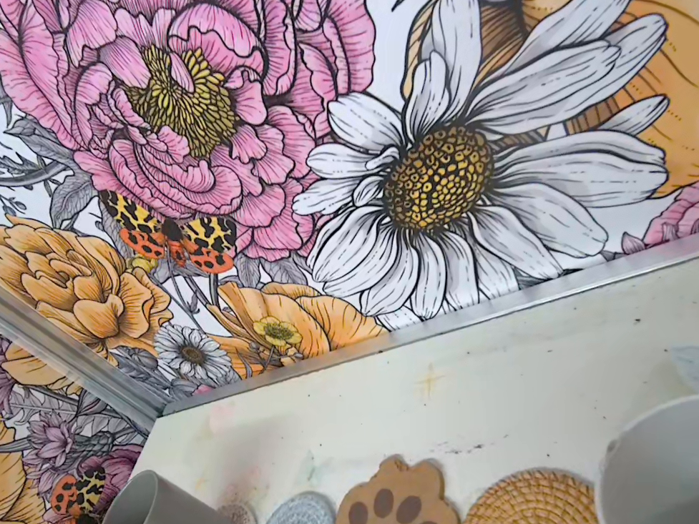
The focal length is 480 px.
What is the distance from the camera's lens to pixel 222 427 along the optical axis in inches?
24.68

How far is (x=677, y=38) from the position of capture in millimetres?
339

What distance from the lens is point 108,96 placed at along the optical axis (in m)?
0.446

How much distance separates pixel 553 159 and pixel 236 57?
0.259m

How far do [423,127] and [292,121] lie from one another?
4.31 inches

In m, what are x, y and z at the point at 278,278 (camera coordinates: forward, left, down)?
(0.553, 0.083, 0.021)

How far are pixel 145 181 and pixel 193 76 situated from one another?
5.16 inches

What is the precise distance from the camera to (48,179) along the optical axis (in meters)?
0.527

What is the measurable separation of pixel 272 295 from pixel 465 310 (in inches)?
8.85

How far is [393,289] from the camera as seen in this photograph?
1.734ft

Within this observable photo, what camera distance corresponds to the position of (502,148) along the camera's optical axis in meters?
0.404

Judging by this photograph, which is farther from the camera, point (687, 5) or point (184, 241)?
point (184, 241)

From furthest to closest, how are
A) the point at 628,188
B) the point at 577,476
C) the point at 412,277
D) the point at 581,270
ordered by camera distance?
the point at 412,277, the point at 581,270, the point at 628,188, the point at 577,476

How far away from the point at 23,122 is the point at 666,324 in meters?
0.593

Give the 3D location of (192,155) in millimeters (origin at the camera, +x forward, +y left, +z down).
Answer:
(467, 151, -91)

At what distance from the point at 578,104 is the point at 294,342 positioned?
15.77 inches

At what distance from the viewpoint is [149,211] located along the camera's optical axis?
52.4cm

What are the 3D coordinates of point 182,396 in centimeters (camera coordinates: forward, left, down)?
(80.1, 29.3, 22.2)

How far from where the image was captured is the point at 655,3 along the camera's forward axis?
0.330 metres

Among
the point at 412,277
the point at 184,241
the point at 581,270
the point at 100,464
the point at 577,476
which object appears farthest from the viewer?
the point at 100,464

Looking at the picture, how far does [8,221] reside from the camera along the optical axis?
58.5 cm

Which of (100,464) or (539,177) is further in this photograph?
(100,464)

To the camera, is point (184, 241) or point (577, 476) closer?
point (577, 476)
